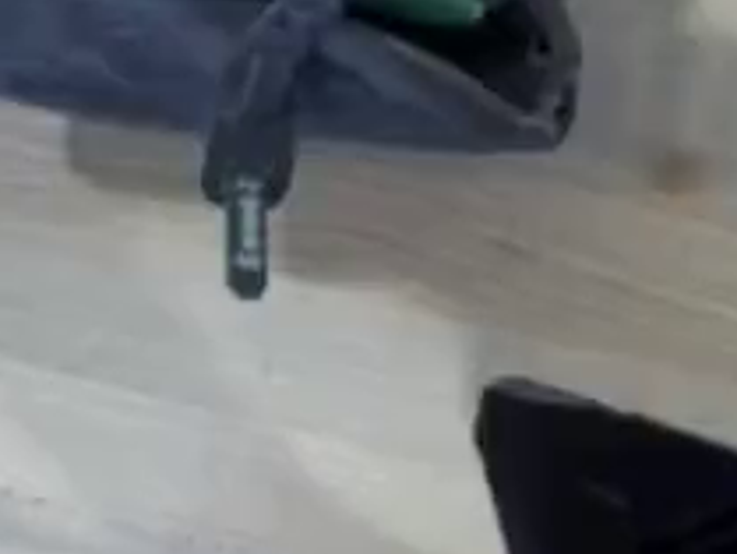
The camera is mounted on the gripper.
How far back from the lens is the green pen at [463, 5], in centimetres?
Maybe 26.2 centimetres.
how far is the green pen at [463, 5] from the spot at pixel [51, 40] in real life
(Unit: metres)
They're about 0.083 metres apart.
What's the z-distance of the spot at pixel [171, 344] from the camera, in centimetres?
I'd estimate 36.3 centimetres.
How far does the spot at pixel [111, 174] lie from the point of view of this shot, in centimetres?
It's roughly 34.5 centimetres from the lens.
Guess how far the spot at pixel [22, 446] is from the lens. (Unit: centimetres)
Roughly 38.0 centimetres.
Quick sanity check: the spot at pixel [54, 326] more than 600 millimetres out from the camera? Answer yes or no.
no
